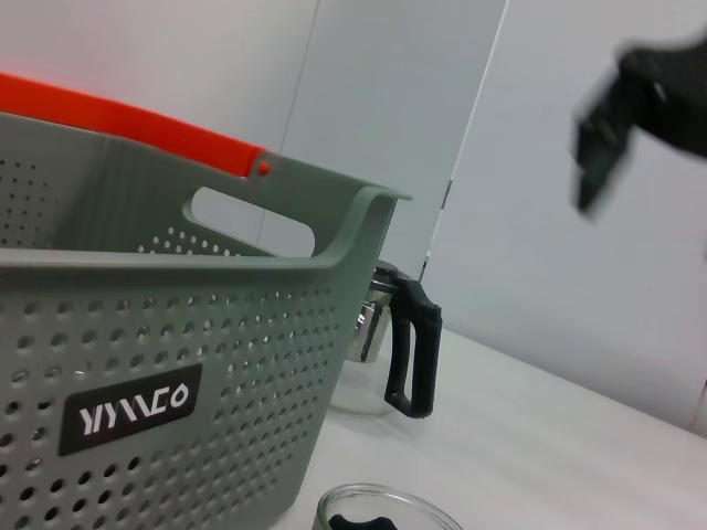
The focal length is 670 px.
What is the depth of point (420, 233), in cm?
94.1
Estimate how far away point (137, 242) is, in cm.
47.9
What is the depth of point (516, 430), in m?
0.636
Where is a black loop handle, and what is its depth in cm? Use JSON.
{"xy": [411, 306], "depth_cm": 53.2}
